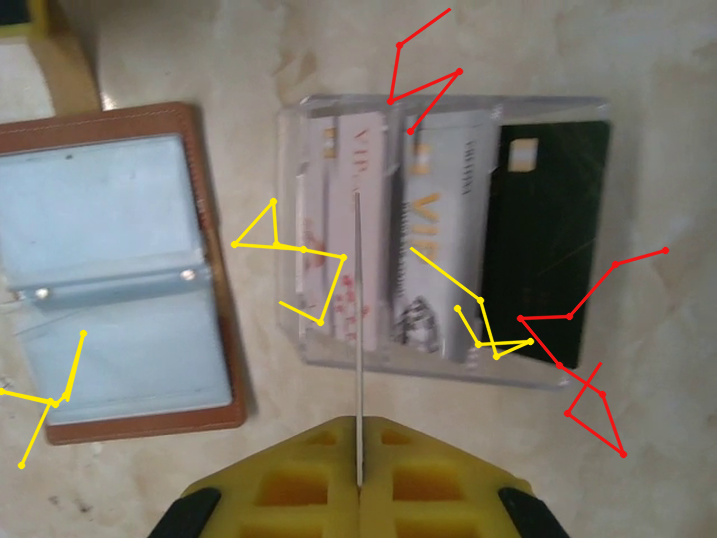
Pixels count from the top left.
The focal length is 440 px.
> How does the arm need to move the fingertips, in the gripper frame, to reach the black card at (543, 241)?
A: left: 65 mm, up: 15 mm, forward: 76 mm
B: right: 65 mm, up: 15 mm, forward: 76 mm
B
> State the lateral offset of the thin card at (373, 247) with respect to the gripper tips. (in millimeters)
right: 6 mm
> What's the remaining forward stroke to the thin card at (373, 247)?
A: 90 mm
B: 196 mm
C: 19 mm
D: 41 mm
A
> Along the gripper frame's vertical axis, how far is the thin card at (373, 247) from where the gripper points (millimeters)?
up: 7 mm
